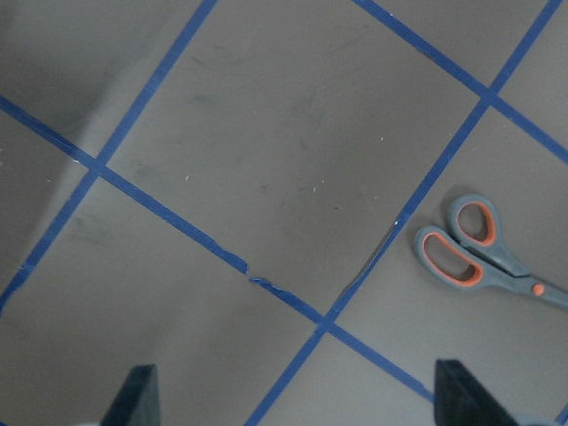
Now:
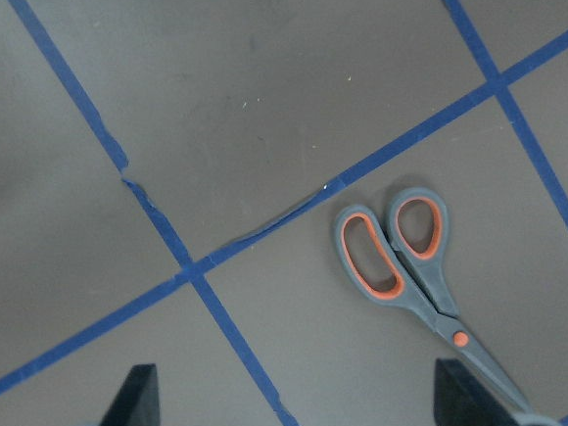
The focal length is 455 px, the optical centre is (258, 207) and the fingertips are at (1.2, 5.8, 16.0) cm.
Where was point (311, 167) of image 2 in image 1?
[380, 213]
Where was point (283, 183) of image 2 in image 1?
[365, 233]
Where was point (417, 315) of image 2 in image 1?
[500, 286]
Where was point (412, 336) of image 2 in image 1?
[502, 302]
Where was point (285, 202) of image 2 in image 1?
[372, 245]
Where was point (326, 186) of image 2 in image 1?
[396, 222]
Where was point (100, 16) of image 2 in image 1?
[188, 172]
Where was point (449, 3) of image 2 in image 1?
[431, 54]
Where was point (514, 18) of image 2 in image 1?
[482, 44]
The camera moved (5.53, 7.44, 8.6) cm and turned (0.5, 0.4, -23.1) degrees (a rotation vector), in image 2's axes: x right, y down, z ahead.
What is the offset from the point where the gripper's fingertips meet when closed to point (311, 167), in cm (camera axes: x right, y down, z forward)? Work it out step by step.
Same point in image 1: (380, 213)
Lens distortion: small
Corrected for the turn = (380, 213) rotated by (-0.5, -0.4, 23.1) degrees = (364, 264)
Parallax in y = 264 - 167 = 97 px
Pixels from centre = 264 - 207 = 57 px
Depth = (focal length * move down - pixels from centre * move ahead) / parallax = (455 * 7.44 - 57 * 8.6) / 97 = (3385.2 - 490.2) / 97 = 2895 / 97 = 29.8 cm
Right of the camera = (x - centre x) * depth / focal length = (311 - 258) * 29.8 / 455 = 3.5 cm
Down from the camera = (y - centre y) * depth / focal length = (167 - 207) * 29.8 / 455 = -2.6 cm
From the fingertips = (right, down, depth) - fingertips = (3.5, -2.6, 29.8) - (1.2, 5.8, 16.0) = (2.3, -8.4, 13.8) cm
If I closed now, would that point be between the fingertips? no
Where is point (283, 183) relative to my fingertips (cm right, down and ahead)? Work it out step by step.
Same point in image 1: (365, 233)
Lens distortion: small
Corrected for the turn = (365, 233) rotated by (-0.5, -0.4, 23.1) degrees = (342, 276)
Parallax in y = 276 - 183 = 93 px
Pixels from centre = 276 - 207 = 69 px
Depth = (focal length * move down - pixels from centre * move ahead) / parallax = (455 * 7.44 - 69 * 8.6) / 93 = (3385.2 - 593.4) / 93 = 2791.8 / 93 = 30.0 cm
Right of the camera = (x - centre x) * depth / focal length = (283 - 258) * 30.0 / 455 = 1.6 cm
Down from the camera = (y - centre y) * depth / focal length = (183 - 207) * 30.0 / 455 = -1.6 cm
From the fingertips = (right, down, depth) - fingertips = (1.6, -1.6, 30.0) - (1.2, 5.8, 16.0) = (0.4, -7.4, 14.0) cm
If I closed now, would that point be between the fingertips? no
